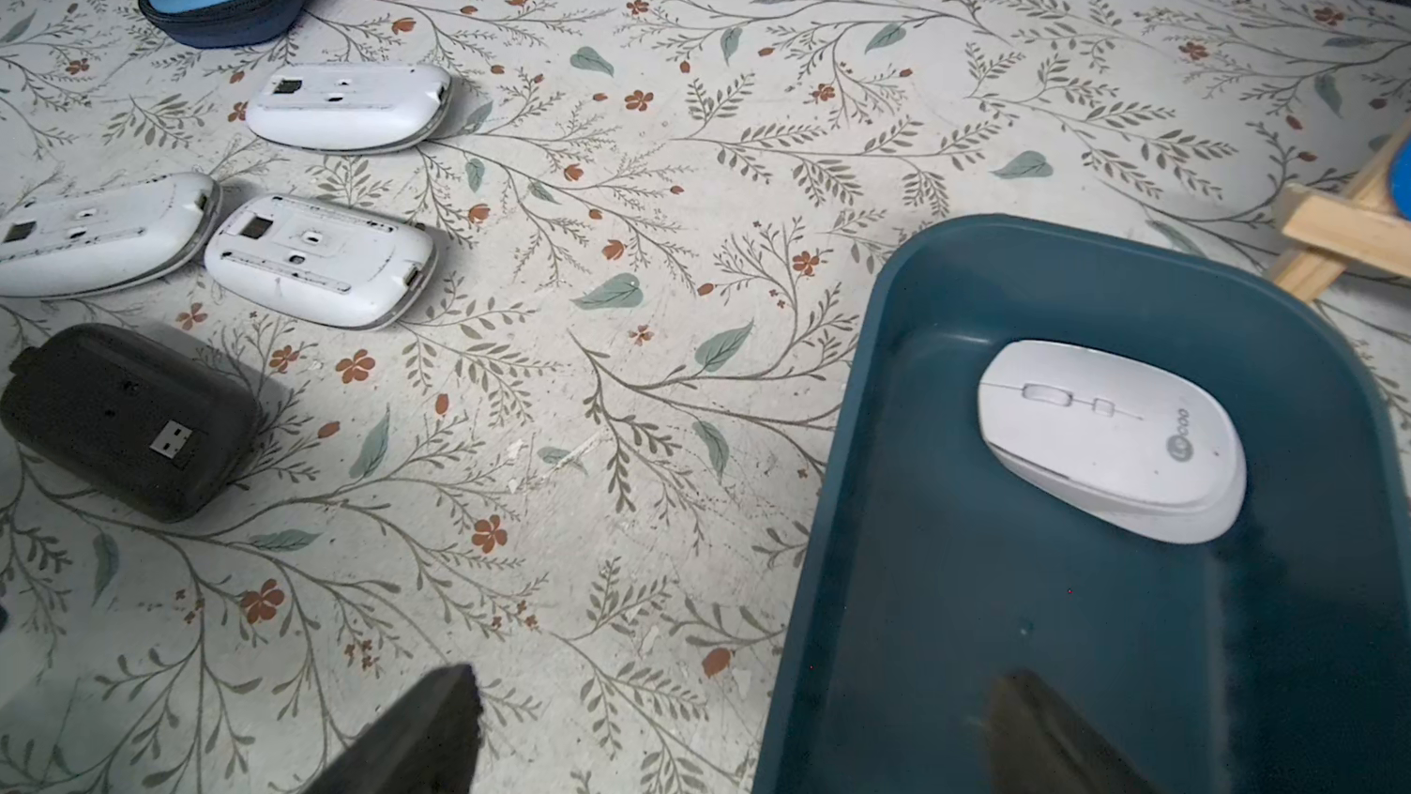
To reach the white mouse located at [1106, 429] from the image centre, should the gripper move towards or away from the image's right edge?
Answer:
towards
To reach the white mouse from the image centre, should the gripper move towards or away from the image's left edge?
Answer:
away from
